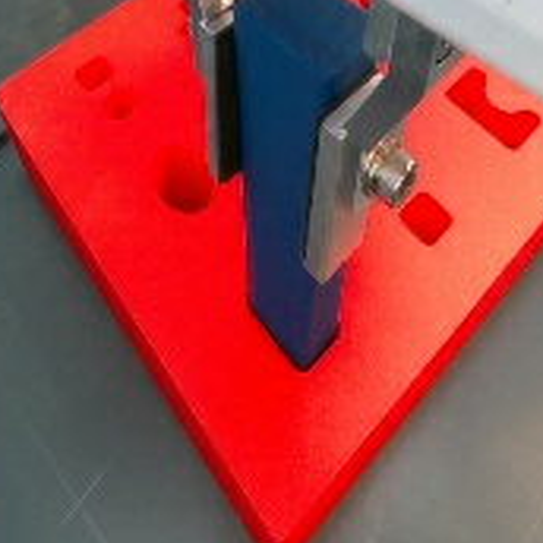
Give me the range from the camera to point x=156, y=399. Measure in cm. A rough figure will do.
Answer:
24 cm.
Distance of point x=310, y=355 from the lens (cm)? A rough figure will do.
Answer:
18 cm.
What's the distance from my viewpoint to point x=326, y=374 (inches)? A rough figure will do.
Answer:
7 in.
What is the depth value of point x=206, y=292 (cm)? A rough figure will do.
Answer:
20 cm.
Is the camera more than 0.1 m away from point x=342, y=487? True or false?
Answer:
True.
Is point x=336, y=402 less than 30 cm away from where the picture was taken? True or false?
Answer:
True.
